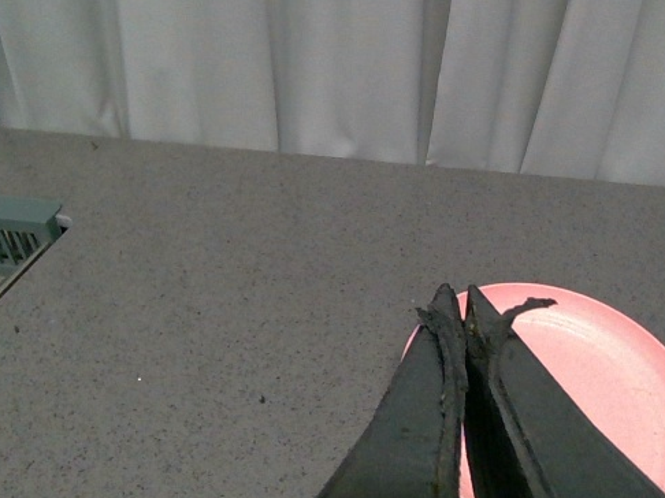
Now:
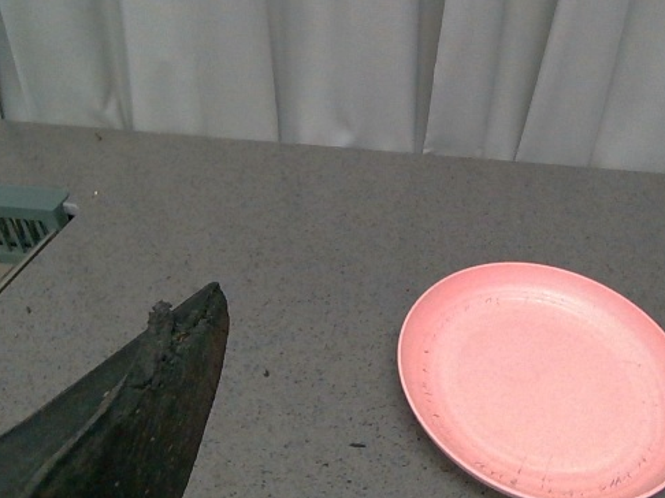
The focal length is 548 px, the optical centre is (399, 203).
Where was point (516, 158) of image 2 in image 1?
[521, 170]
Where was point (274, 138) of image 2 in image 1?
[273, 148]
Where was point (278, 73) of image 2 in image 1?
[278, 81]
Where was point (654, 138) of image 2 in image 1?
[663, 152]
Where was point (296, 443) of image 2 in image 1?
[292, 477]
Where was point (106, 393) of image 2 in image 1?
on the gripper
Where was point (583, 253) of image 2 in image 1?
[590, 272]
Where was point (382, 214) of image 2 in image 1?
[383, 228]
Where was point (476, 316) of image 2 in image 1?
hidden
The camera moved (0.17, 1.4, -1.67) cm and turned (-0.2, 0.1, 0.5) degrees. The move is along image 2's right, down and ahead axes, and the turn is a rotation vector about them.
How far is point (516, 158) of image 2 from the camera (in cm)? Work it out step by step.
In image 1: (521, 170)
Lens distortion: small
With the camera's turn undone = (521, 170) rotated by (0.2, -0.1, -0.5) degrees = (520, 167)
Disparity in y = 167 - 158 = 9 px, too small to triangulate
Depth ≈ 74.9 cm
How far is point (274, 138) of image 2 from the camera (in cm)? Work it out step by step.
In image 1: (273, 148)
Lens distortion: small
With the camera's turn undone = (273, 148) rotated by (0.2, -0.1, -0.5) degrees = (271, 147)
Disparity in y = 147 - 138 = 9 px, too small to triangulate
Depth ≈ 76.6 cm
